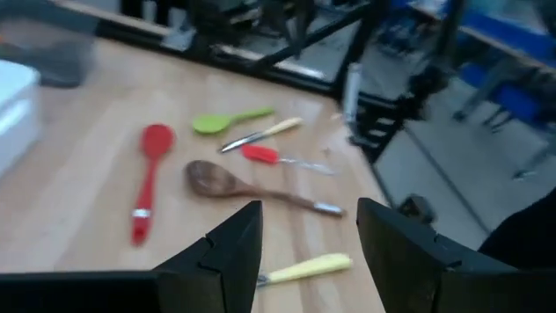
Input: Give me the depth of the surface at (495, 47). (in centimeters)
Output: 308.6 centimeters, roughly.
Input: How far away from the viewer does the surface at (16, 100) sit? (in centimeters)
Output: Depth: 29.5 centimeters.
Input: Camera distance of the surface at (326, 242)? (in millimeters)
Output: Approximately 370 millimeters.
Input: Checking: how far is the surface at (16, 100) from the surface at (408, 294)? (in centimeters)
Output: Close to 38.9 centimeters.
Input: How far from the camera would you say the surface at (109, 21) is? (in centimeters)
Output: It's roughly 66.2 centimeters from the lens.
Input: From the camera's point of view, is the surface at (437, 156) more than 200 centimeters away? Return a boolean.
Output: true
